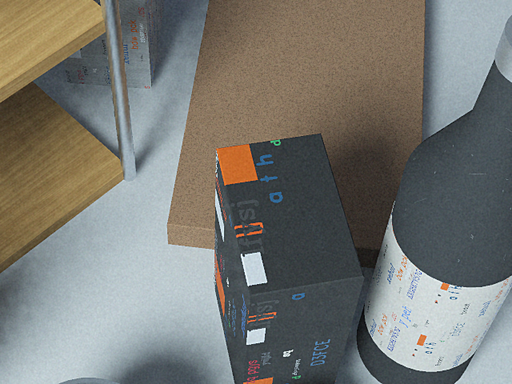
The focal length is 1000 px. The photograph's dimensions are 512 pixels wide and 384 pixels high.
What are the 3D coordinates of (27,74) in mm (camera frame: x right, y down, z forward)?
(-128, -66, 562)

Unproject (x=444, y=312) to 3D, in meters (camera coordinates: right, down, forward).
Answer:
(0.102, 0.065, 0.543)

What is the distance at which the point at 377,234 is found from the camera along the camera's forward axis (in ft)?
2.218

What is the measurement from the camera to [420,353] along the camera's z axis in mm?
590

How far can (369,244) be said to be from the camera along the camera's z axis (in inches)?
26.43

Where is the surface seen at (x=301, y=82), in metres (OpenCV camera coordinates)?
(0.034, -0.082, 0.745)

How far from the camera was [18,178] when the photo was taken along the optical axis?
0.708m

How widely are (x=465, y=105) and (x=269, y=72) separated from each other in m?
0.156

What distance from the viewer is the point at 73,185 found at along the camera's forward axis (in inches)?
27.82

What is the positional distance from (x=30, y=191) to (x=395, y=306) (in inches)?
11.07

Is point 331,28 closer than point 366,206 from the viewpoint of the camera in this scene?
No

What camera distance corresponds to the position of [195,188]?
690mm

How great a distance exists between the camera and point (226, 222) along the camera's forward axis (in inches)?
21.58

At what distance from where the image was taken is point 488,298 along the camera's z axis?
53.2 centimetres

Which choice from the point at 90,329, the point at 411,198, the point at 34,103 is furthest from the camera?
the point at 34,103

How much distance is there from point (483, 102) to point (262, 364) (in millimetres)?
212

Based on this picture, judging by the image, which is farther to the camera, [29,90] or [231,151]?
[29,90]

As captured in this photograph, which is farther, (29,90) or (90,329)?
(29,90)

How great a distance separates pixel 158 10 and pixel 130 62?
0.056 meters

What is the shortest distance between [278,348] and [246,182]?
0.319ft

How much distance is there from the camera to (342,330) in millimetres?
555

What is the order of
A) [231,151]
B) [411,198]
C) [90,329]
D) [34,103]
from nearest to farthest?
[411,198] → [231,151] → [90,329] → [34,103]
